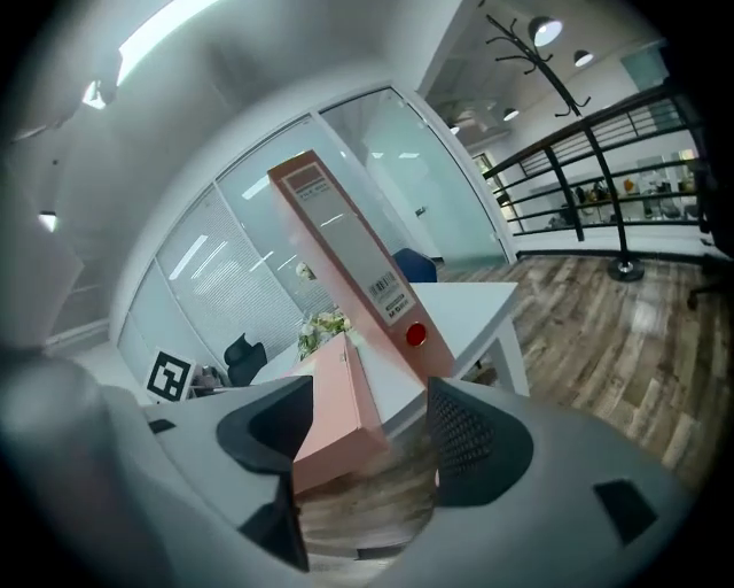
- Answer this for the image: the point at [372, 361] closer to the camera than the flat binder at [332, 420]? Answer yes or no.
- no
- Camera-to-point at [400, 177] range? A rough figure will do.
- 7 feet
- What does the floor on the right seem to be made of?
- It seems to be made of wood or wood-look planks in mixed brown and grey tones.
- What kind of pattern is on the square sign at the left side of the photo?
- It has a blocky black-and-white pattern, like a printed fiducial marker.
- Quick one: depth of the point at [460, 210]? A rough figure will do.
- 6 feet
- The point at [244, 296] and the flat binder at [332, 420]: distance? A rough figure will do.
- 5 feet
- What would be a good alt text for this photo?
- A fisheye view past two gripper fingers toward pink binders at a white table in an office with glass partitions.
